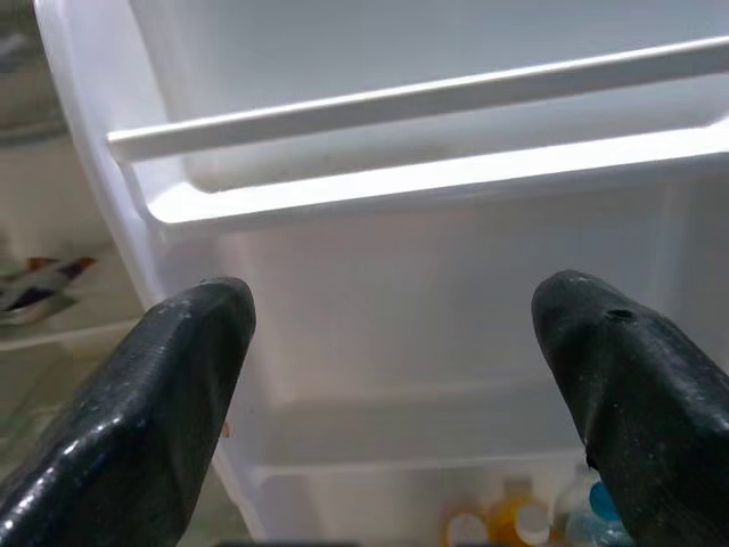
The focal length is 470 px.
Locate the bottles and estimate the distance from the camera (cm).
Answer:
[524, 519], 42.6 cm

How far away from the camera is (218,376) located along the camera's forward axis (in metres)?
0.080

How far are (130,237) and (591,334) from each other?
213mm

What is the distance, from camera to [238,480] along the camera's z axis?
340 millimetres

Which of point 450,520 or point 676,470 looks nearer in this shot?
point 676,470

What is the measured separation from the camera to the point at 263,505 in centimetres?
36.6

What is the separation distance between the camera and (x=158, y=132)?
199 mm

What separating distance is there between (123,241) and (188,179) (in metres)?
0.048

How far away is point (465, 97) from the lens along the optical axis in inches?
7.25

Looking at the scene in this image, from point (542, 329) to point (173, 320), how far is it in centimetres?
7.1

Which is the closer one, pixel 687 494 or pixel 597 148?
pixel 687 494

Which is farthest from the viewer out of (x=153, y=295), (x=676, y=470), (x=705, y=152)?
(x=153, y=295)

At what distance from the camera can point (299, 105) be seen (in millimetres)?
191

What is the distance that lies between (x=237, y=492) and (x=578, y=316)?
0.329m

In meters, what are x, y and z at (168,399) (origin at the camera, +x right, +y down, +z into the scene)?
(-0.027, 0.017, 0.062)

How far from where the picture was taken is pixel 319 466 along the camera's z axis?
347 mm

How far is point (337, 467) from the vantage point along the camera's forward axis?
34.5cm

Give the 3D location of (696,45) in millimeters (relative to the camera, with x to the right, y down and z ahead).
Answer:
(124, -86, 172)
